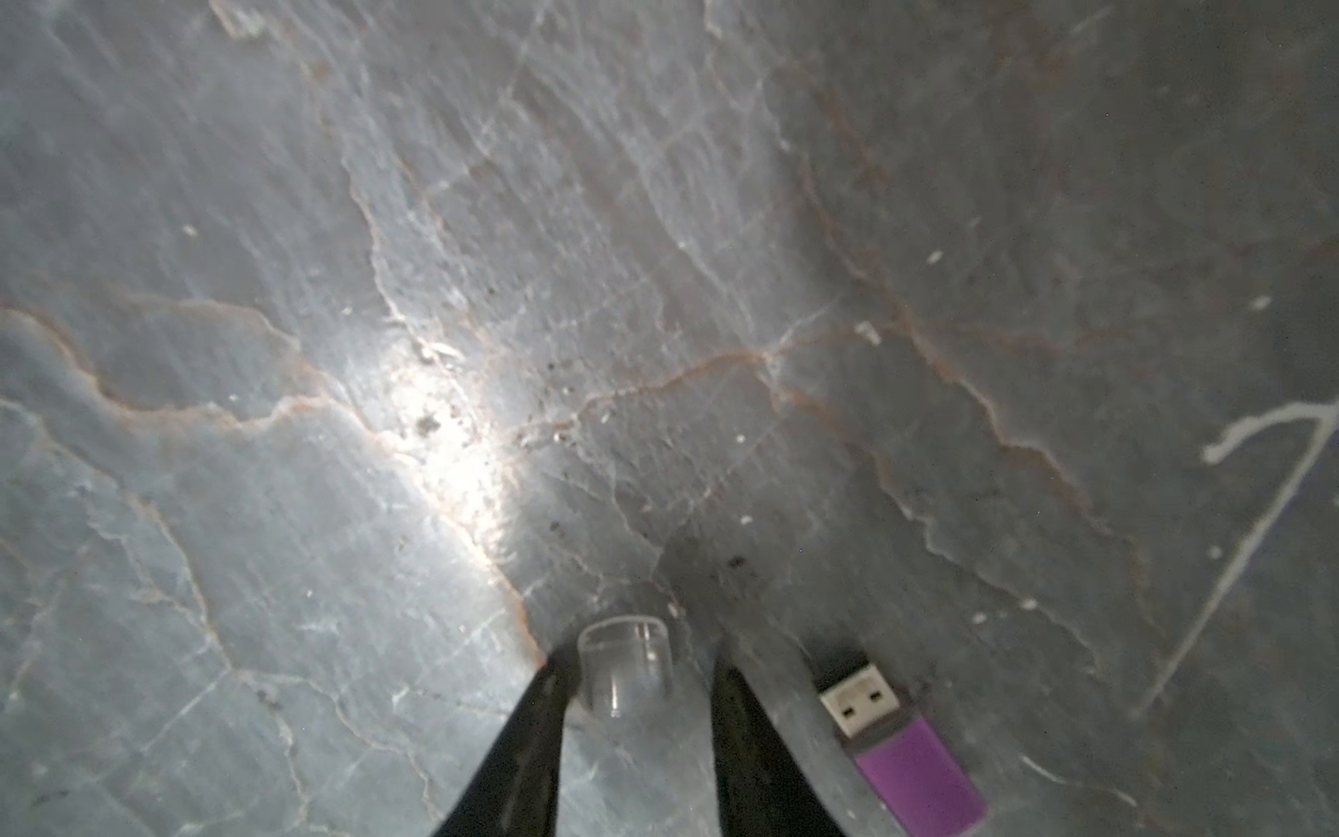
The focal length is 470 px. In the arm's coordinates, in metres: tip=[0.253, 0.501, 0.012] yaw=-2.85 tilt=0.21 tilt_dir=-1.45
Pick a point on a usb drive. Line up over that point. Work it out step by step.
Usb drive: pixel (927, 792)
Spot straight below the gripper: (648, 687)
Offset right in the image ≈ 0.057 m
Offset up in the image ≈ -0.019 m
Image right, in the arm's axes = (cos(yaw), sin(yaw)) = (cos(-2.85), sin(-2.85)) = (-0.958, -0.287)
Image up, in the arm's axes = (-sin(yaw), cos(yaw)) = (0.287, -0.958)
Move = offset right × image right + offset up × image up = 0.057 × (-0.958, -0.287) + (-0.019) × (0.287, -0.958) = (-0.060, 0.002) m
Target = tip + move = (0.253, 0.501) + (-0.060, 0.002) = (0.193, 0.503) m
Length of the move = √((-0.060)² + 0.002²) = 0.060 m
Lined up before moving (within 0.02 m)? 0.060 ≥ 0.02, so no
